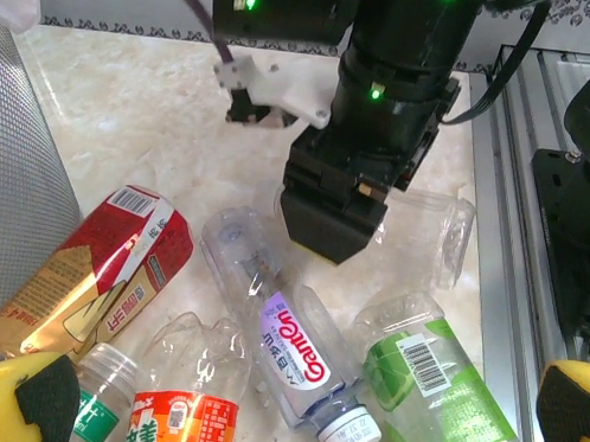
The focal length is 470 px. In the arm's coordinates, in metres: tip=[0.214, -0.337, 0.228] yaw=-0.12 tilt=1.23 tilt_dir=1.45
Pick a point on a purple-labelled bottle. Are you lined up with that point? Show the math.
Purple-labelled bottle: at (288, 348)
Where the gripper would land if lowered straight down: below the picture
Gap right in the picture ≈ -0.009 m
Gap up in the picture ≈ 0.089 m
Picture right, in the arm's axes = (cos(yaw), sin(yaw)) = (cos(-0.12), sin(-0.12)) = (0.993, -0.120)
Picture up, in the arm's axes = (-sin(yaw), cos(yaw)) = (0.120, 0.993)
Move = gap right × picture right + gap up × picture up = -0.009 × (0.993, -0.120) + 0.089 × (0.120, 0.993) = (0.002, 0.089) m
New position = tip + move = (0.214, -0.337) + (0.002, 0.089) = (0.216, -0.248) m
Distance to move = √(0.002² + 0.089²) = 0.089 m
Lined up (within 0.02 m)? 0.089 ≥ 0.02, so no
